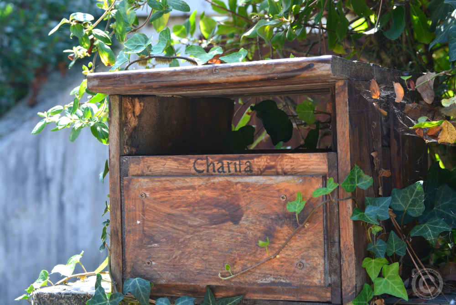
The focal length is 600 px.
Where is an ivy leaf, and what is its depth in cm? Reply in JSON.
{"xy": [274, 121], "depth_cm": 96.1}
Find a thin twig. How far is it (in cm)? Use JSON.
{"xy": [288, 238], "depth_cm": 71.9}
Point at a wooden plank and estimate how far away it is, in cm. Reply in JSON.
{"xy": [224, 236], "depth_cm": 74.7}
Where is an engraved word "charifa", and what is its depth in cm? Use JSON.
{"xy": [222, 165], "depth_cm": 75.4}
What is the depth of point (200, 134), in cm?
98.4
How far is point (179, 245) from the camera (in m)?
0.763
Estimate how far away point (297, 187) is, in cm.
71.8
